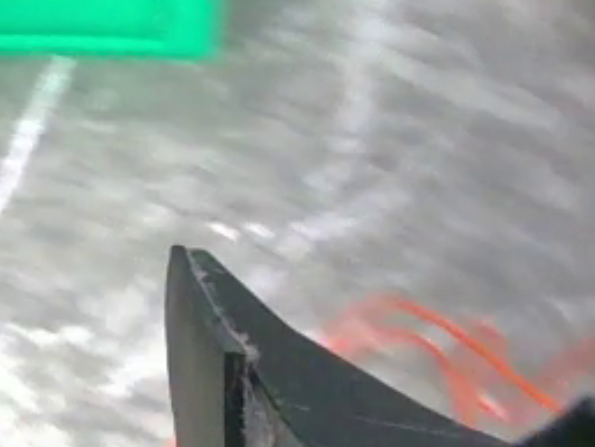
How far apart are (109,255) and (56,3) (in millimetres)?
81

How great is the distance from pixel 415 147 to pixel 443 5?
0.05 metres

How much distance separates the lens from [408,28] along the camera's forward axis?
1.093 feet

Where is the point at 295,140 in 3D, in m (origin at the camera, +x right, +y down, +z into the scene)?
(-0.002, -0.026, 0.324)

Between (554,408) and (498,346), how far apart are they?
2.3 centimetres

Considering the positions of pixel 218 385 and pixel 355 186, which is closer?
pixel 218 385

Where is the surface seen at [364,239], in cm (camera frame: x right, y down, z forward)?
(1.9, 0.5, 32.2)

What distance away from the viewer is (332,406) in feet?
0.29

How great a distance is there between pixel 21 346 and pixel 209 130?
0.295ft

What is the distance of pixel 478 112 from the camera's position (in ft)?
1.09

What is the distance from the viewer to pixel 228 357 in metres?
0.10

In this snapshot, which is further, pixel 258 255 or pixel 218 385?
pixel 258 255

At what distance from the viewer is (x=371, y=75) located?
33.0cm

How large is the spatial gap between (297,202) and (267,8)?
6.4cm

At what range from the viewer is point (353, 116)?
327 millimetres

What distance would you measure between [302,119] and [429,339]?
77 mm

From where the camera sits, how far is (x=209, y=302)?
116 mm

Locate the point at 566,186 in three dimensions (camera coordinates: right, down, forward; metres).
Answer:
(0.079, -0.012, 0.332)

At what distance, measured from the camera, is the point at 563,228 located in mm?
330

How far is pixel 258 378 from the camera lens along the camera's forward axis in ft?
0.31
